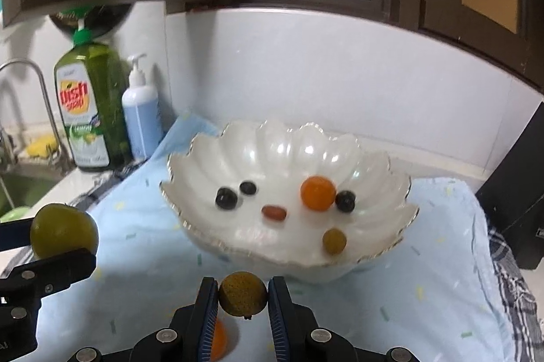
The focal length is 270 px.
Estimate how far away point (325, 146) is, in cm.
38.2
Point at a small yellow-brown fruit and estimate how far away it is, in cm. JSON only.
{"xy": [242, 293], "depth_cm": 11.6}
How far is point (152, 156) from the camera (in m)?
0.429
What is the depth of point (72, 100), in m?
0.337
